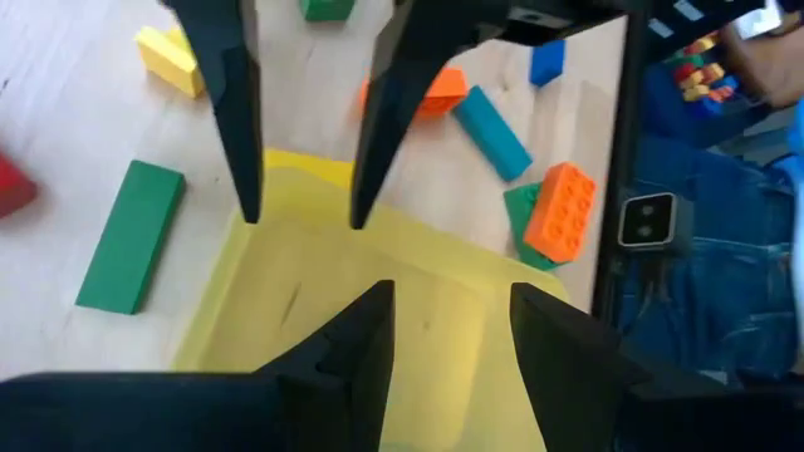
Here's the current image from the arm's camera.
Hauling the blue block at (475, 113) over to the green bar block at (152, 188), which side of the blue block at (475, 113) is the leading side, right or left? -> Left.
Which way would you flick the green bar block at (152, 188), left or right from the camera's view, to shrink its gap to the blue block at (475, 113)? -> Right.
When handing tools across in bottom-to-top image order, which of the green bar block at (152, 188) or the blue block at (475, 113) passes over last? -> The blue block.
